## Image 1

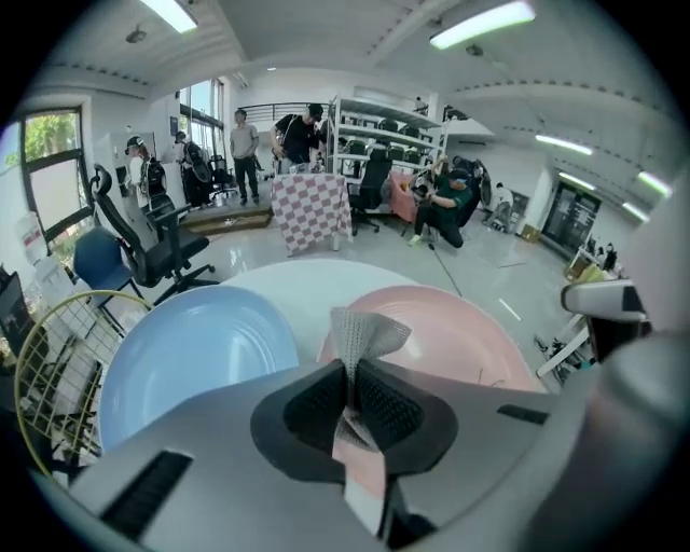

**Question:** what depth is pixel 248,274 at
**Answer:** Its depth is about 29 cm.

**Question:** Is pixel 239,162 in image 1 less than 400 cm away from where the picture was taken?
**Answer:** yes

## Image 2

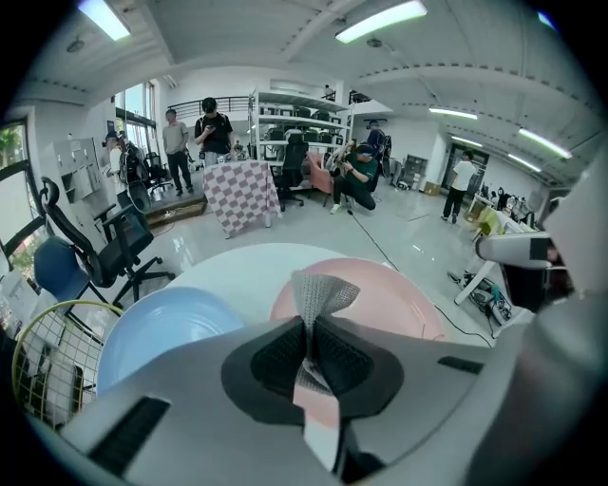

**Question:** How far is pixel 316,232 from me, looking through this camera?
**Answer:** That's 170 cm.

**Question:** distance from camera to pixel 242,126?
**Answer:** Pixel 242,126 sits about 529 cm away.

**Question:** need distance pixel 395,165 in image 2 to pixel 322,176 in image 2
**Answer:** I get 380 cm.

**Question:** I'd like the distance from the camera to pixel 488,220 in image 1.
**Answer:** Roughly 363 cm.

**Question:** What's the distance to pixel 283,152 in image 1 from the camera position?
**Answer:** It's roughly 159 cm from the lens.

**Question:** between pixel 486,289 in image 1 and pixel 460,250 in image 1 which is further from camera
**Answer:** My answer is pixel 460,250 in image 1.

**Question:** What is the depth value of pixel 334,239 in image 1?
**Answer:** Around 164 cm.

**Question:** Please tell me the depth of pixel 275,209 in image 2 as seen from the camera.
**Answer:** About 154 cm from the camera.

